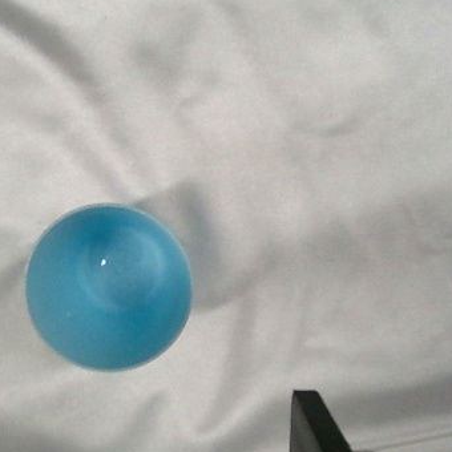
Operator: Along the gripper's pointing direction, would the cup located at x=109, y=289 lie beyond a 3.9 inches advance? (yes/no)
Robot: No
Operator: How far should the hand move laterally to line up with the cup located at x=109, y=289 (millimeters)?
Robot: left: 18
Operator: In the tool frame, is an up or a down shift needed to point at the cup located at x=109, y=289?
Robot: up
